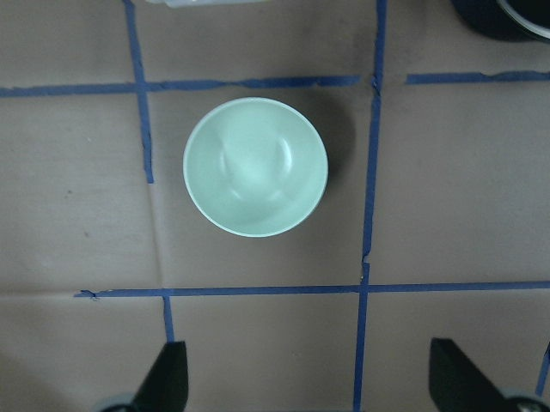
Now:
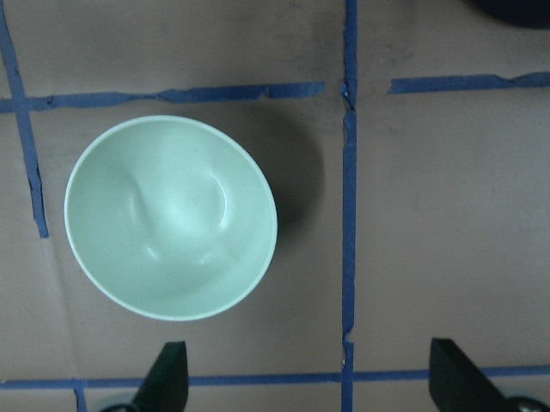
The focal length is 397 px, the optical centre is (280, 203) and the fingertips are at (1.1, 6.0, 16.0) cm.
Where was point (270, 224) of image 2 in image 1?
[320, 173]
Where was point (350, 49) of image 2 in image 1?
[379, 52]
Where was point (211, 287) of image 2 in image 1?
[274, 218]
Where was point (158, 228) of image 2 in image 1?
[235, 177]
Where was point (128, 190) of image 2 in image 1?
[218, 149]
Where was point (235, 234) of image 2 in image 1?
[291, 182]
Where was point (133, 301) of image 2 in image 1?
[222, 223]
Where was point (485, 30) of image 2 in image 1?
[474, 41]
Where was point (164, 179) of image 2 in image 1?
[242, 142]
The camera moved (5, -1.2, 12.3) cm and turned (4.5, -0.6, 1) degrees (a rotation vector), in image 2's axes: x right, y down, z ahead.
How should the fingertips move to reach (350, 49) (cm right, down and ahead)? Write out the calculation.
Same point in image 1: (379, 52)
Lens distortion: small
Without the rotation = (379, 52) rotated by (-4.5, 0.6, -1) degrees = (378, 85)
Parallax in y = 85 - 49 = 36 px
Pixels from centre = 85 - 203 = -118 px
Depth = (focal length × move down - pixels from centre × move ahead) / parallax = (397 × (-1.2) - (-118) × 12.3) / 36 = (-476.4 - (-1451.4)) / 36 = 975 / 36 = 27.1 cm
Right of the camera = (x - centre x) × depth / focal length = (350 - 280) × 27.1 / 397 = 4.8 cm
Down from the camera = (y - centre y) × depth / focal length = (49 - 203) × 27.1 / 397 = -10.5 cm
From the fingertips = (right, down, depth) - fingertips = (4.8, -10.5, 27.1) - (1.1, 6.0, 16.0) = (3.7, -16.5, 11.1) cm
Between the fingers? no
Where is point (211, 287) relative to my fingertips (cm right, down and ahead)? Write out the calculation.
Same point in image 1: (274, 218)
Lens distortion: small
Without the rotation = (274, 218) rotated by (-4.5, 0.6, -1) degrees = (279, 249)
Parallax in x = 279 - 211 = 68 px
Pixels from centre = 279 - 280 = -1 px
Depth = (focal length × move right - pixels from centre × move ahead) / parallax = (397 × 5 - (-1) × 12.3) / 68 = (1985 - (-12.3)) / 68 = 1997.3 / 68 = 29.4 cm
Right of the camera = (x - centre x) × depth / focal length = (211 - 280) × 29.4 / 397 = -5.1 cm
Down from the camera = (y - centre y) × depth / focal length = (287 - 203) × 29.4 / 397 = 6.2 cm
From the fingertips = (right, down, depth) - fingertips = (-5.1, 6.2, 29.4) - (1.1, 6.0, 16.0) = (-6.2, 0.2, 13.4) cm
Between the fingers? no
